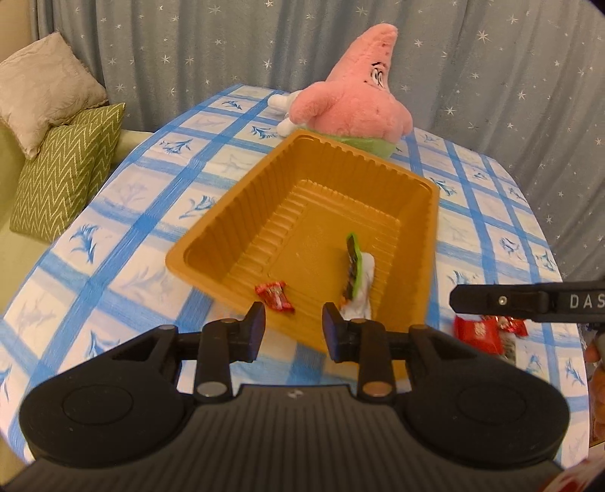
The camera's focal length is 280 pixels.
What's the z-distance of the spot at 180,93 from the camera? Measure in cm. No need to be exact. 77 centimeters
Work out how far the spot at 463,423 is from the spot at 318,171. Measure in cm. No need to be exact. 37 centimeters
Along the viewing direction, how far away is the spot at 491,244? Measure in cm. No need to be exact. 38 centimeters
